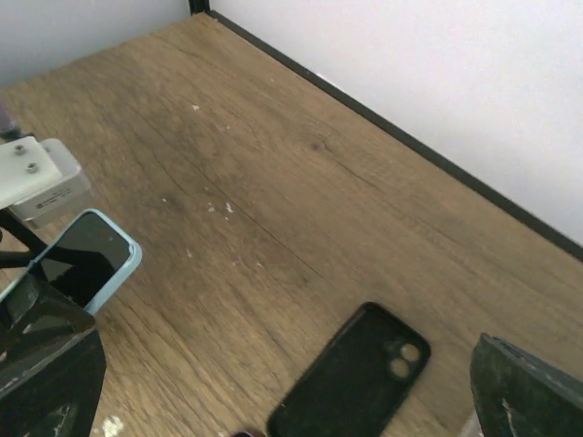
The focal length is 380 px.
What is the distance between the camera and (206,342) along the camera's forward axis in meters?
0.34

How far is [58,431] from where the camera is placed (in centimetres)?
7.9

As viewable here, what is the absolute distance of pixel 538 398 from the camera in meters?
0.07

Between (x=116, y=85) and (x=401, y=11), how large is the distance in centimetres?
40.2

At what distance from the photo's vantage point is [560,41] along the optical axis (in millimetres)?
351

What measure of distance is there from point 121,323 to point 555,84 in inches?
18.77

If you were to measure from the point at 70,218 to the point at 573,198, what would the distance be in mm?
556

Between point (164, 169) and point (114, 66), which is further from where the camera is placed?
point (114, 66)

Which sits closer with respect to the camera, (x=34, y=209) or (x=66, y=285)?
(x=34, y=209)

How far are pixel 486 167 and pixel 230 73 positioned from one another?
38.7 centimetres

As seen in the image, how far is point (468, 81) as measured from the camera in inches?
17.17

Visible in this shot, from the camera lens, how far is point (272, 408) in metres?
0.31

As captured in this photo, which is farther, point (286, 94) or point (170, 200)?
point (286, 94)

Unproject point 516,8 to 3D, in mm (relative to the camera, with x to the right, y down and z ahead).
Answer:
(215, -201, 363)

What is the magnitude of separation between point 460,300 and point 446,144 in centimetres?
22.6

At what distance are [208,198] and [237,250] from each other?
0.255 feet

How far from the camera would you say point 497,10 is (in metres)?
0.38

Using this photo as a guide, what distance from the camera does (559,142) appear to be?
0.40 meters

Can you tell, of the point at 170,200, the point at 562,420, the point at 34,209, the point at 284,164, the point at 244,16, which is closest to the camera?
the point at 562,420

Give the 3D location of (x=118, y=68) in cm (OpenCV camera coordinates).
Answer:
(-26.5, -22.9, 57.4)

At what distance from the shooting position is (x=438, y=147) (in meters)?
0.52

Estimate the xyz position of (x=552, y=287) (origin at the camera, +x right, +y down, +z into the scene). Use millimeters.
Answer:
(270, 72, 389)

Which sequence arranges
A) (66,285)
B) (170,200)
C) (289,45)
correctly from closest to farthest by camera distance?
(66,285) → (170,200) → (289,45)
